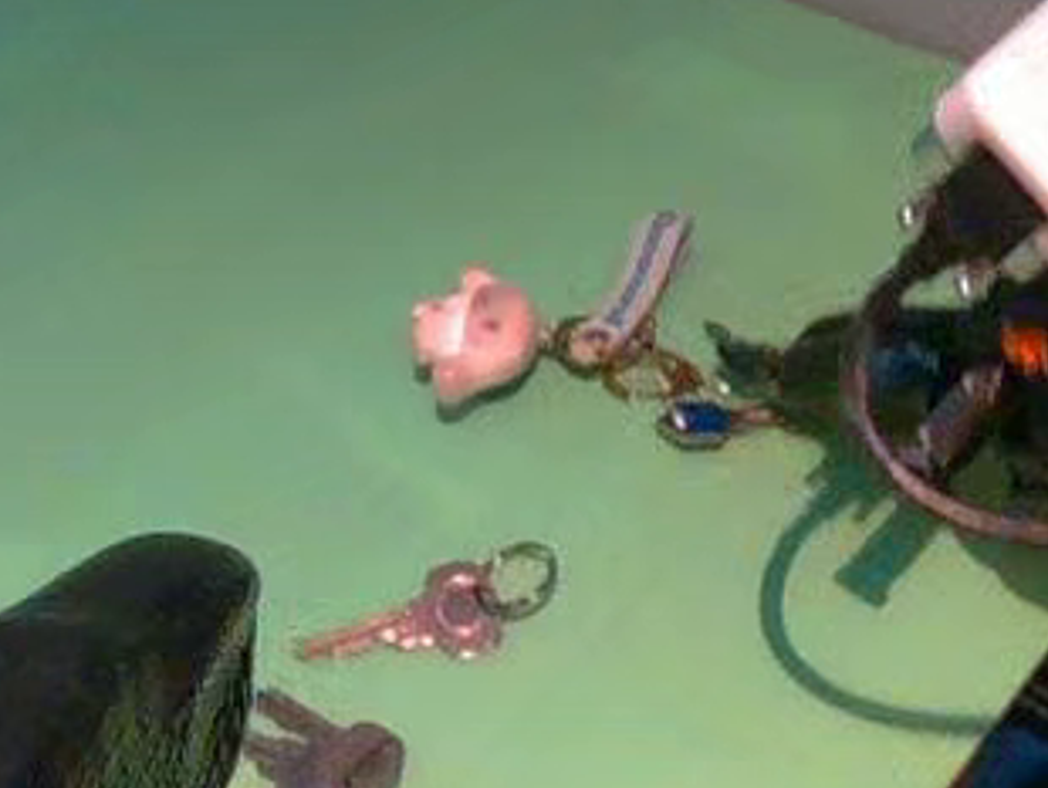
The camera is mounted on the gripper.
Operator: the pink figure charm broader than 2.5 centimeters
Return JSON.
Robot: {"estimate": true}
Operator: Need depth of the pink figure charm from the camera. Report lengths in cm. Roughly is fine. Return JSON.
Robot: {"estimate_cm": 39}
